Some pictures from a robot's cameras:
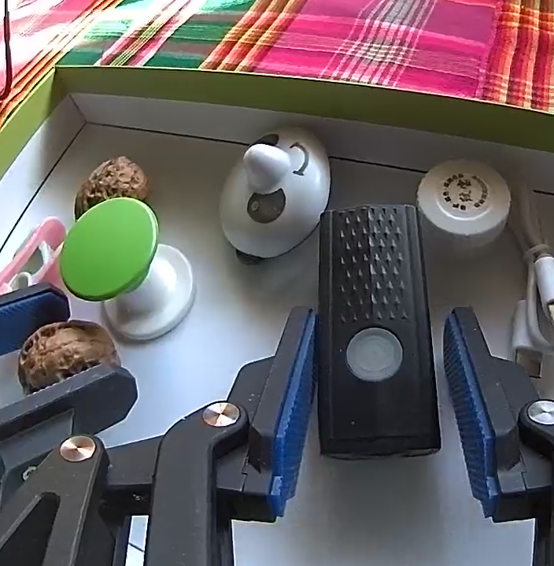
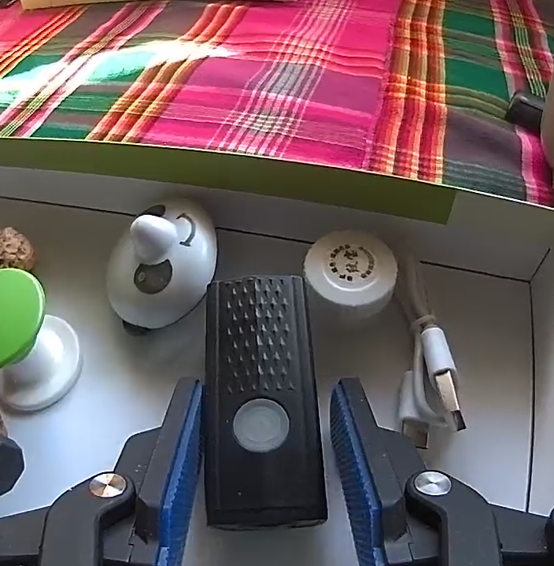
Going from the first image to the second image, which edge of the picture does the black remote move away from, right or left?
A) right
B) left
A
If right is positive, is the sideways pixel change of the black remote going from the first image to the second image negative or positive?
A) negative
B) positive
A
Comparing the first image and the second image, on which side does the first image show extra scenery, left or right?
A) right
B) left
B
